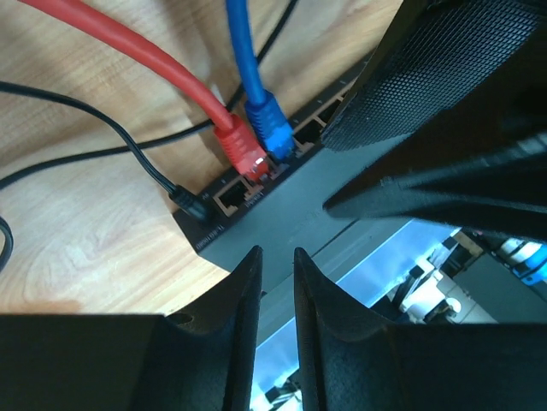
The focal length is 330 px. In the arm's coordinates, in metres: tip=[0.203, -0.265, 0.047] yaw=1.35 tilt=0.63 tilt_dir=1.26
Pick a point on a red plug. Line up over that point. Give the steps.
Red plug: at (245, 154)
Spot straight below the gripper: (256, 228)
Error right in the image ≈ 0.002 m
Error up in the image ≈ 0.040 m
Image right, in the arm's axes = (cos(yaw), sin(yaw)) = (cos(1.35), sin(1.35)) = (0.219, 0.976)
Image up, in the arm's axes = (-sin(yaw), cos(yaw)) = (-0.976, 0.219)
Move = error right · image right + error up · image up = 0.002 · (0.219, 0.976) + 0.040 · (-0.976, 0.219) = (-0.039, 0.011) m
Target = tip + move = (0.203, -0.265) + (-0.039, 0.011) = (0.164, -0.254) m
Distance to move = √((-0.039)² + 0.011²) = 0.041 m
Lined up already (within 0.02 m)? 0.041 ≥ 0.02, so no
